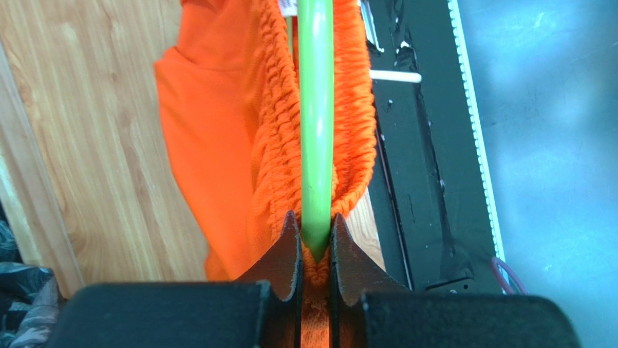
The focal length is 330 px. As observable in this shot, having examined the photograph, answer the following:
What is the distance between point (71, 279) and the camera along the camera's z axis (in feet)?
1.26

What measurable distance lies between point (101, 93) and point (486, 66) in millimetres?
465

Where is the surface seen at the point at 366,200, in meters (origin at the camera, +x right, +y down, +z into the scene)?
(0.072, 0.033, 0.419)

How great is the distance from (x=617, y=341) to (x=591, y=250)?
14.2 centimetres

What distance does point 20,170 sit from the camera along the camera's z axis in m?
0.36

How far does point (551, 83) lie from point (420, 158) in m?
0.20

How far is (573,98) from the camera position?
42.3 centimetres

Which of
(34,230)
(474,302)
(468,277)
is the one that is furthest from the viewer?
(468,277)

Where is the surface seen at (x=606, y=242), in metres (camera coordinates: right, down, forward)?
(0.414, 0.095, 0.441)

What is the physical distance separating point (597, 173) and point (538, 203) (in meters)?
0.09

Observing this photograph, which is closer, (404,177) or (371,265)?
(371,265)

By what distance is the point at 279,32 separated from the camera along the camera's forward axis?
6.29 inches

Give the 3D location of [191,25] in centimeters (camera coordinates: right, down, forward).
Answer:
(-11.9, -15.0, 34.4)

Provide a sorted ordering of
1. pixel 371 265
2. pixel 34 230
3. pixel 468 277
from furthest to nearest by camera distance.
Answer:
pixel 468 277 > pixel 34 230 > pixel 371 265

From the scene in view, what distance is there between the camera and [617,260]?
44.4 centimetres

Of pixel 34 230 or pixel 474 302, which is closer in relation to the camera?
pixel 474 302

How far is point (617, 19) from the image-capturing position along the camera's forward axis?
41.9 cm

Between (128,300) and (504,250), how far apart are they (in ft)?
1.62

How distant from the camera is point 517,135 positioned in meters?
0.42

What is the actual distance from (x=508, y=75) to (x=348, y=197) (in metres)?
0.39

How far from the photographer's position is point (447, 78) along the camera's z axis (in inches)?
16.14

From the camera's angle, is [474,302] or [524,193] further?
[524,193]

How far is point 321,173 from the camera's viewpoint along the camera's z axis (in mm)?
117
